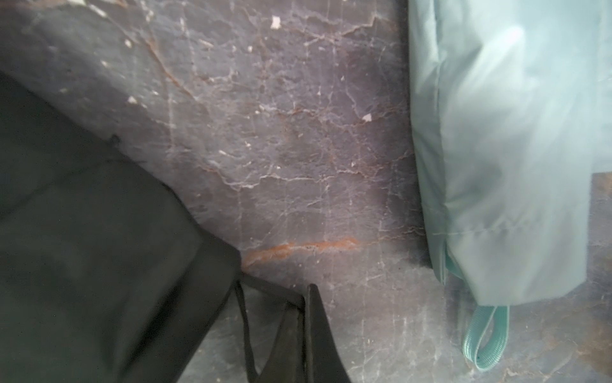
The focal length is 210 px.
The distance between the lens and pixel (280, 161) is 3.6 inches.
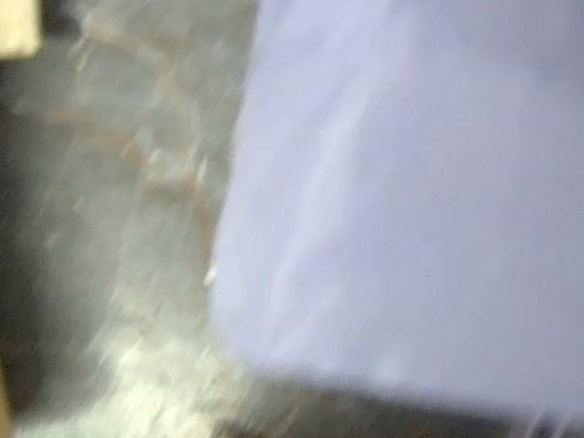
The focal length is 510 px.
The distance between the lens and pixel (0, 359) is 4.6 inches.
